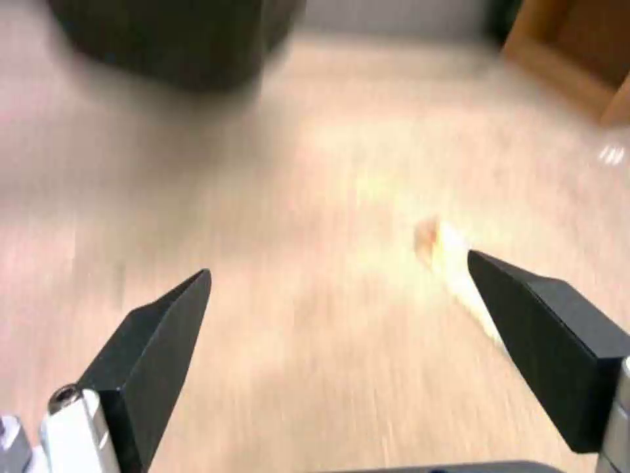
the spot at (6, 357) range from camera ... 26 centimeters
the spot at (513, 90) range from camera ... 108 centimeters
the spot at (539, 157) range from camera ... 79 centimeters
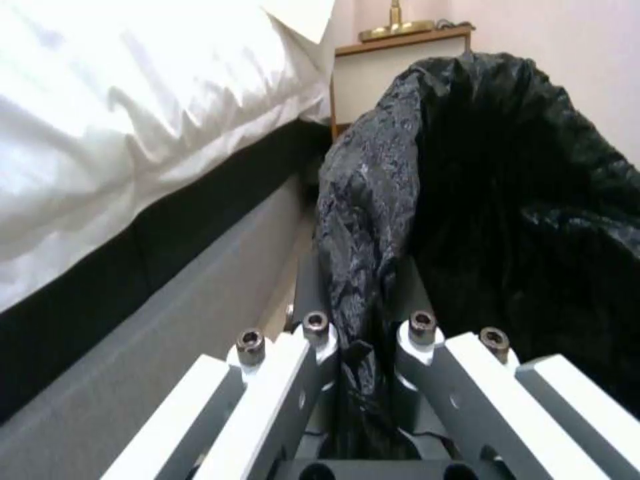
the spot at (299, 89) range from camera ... 79 centimeters
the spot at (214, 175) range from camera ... 58 centimeters
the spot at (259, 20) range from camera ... 66 centimeters
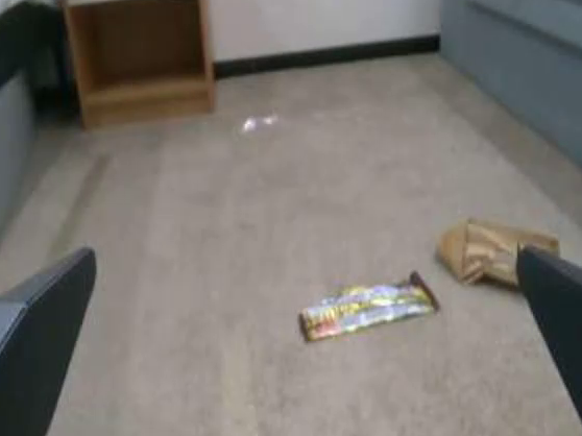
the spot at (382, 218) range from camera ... 100 centimeters
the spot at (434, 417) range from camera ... 61 centimeters
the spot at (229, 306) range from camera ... 81 centimeters
